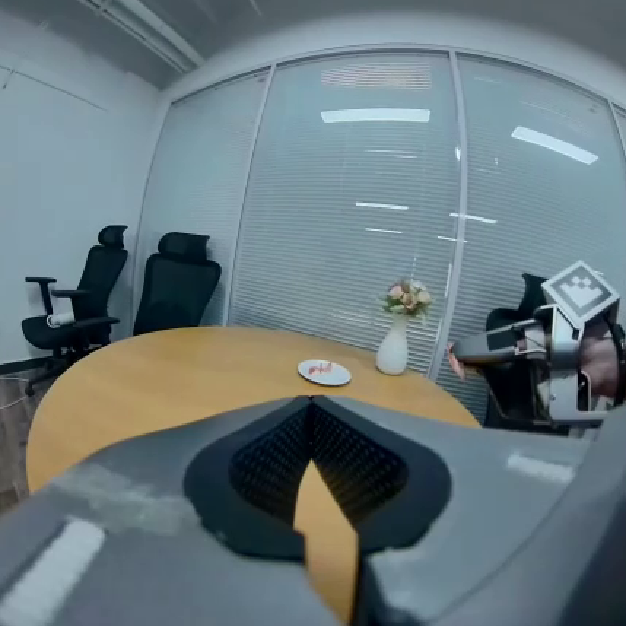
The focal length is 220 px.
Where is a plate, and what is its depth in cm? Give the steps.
Location: (326, 374)
Edges: (297, 368), (351, 377)
Apparent span = √((351 - 297)² + (377 - 368)²) = 55 px
Physical span ≈ 15.5 cm
Depth = focal length × physical span / apparent span = 220 × 15.5 / 55 = 62.0 cm
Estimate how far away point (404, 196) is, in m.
0.87
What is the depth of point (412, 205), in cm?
86.6
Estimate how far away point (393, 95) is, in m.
0.86
